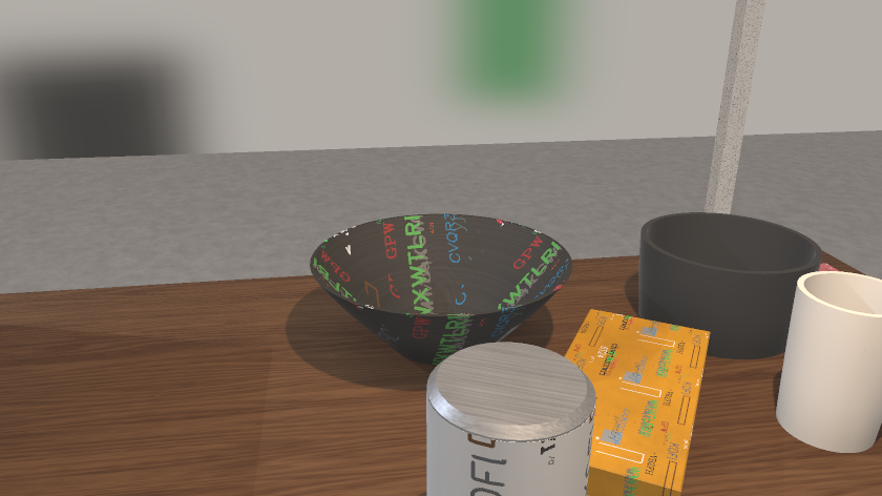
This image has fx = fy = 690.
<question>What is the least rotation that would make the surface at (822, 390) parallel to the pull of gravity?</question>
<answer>2 degrees</answer>
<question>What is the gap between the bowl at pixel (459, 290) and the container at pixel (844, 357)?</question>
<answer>5.7 in</answer>
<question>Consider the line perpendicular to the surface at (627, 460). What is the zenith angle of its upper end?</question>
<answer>0 degrees</answer>
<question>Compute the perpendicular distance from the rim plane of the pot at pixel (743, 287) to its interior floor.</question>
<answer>2.8 in</answer>
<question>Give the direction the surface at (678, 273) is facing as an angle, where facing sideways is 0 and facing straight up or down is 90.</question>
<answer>3 degrees</answer>
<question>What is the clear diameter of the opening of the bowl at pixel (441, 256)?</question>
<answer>7.6 in</answer>
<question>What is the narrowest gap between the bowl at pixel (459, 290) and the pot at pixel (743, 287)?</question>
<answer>2.7 in</answer>
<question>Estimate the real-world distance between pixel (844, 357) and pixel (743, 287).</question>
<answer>4.2 in</answer>
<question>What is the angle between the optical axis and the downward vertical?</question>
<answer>68 degrees</answer>
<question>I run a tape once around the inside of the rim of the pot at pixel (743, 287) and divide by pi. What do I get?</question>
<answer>5.0 in</answer>
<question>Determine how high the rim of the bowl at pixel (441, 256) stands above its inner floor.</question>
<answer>2.7 in</answer>
